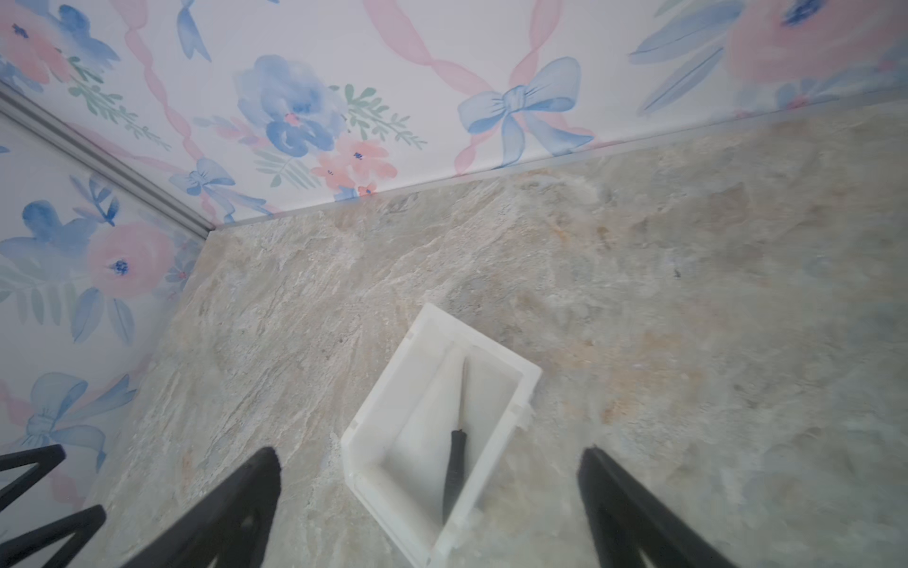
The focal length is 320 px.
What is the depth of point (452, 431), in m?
0.317
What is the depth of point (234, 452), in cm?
41.6
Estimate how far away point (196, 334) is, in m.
0.556
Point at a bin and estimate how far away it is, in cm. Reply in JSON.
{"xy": [388, 393], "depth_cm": 29.9}
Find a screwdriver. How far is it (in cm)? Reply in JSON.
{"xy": [454, 466], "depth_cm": 30.3}
